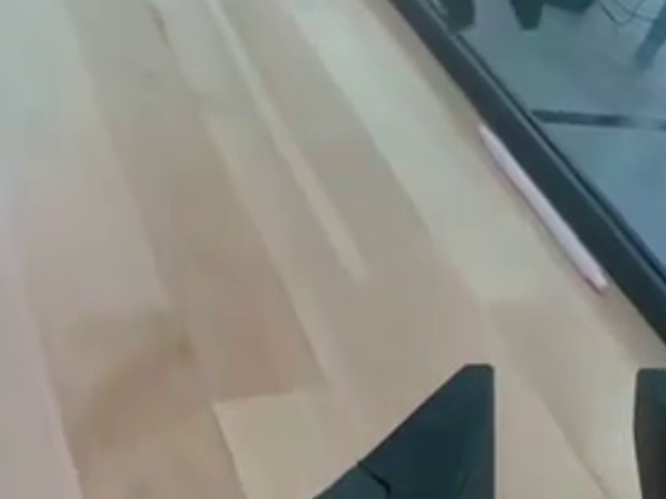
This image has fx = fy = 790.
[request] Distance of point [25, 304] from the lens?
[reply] 11.8 inches
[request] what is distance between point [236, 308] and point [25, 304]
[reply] 2.9 inches
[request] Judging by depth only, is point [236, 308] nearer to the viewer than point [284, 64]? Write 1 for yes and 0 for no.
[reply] 1
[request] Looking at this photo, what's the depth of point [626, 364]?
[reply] 14.8 inches
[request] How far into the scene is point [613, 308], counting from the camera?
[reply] 16.2 inches
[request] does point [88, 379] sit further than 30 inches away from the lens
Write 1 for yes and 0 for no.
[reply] 0
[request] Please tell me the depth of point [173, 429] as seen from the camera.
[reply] 10.9 inches
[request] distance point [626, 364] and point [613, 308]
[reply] 1.7 inches
